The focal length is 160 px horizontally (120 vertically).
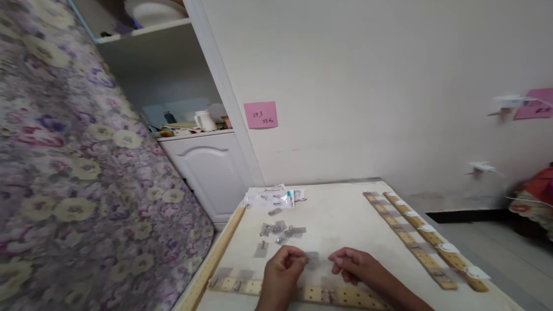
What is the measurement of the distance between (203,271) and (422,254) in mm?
563

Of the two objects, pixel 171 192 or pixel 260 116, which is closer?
pixel 260 116

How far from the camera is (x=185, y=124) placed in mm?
874

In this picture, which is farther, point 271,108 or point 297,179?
point 297,179

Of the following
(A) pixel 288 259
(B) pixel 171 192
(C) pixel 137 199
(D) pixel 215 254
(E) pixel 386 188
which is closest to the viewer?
(A) pixel 288 259

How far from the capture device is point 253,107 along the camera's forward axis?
709mm

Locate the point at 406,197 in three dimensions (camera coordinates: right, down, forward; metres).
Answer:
(0.725, 0.310, 0.826)

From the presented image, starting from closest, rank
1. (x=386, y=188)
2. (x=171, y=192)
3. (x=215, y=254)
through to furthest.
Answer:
(x=215, y=254) < (x=386, y=188) < (x=171, y=192)

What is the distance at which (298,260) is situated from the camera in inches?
11.64

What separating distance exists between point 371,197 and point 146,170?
1029 millimetres

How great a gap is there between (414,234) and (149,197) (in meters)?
1.084

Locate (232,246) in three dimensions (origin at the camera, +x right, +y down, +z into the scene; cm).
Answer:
(-13.6, 38.0, 49.7)

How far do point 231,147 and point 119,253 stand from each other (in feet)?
2.276

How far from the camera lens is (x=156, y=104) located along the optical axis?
113.4 centimetres

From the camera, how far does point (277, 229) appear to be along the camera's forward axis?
1.743 ft

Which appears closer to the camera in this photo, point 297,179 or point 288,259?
point 288,259

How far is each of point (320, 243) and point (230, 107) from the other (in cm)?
75.1

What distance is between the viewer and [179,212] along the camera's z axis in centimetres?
91.4

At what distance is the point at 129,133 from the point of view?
75.8 centimetres

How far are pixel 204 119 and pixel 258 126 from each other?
30.7 cm

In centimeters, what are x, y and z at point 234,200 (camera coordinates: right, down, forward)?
(-25.1, 36.9, 98.7)

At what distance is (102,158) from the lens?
687 mm

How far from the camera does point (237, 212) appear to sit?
662 millimetres
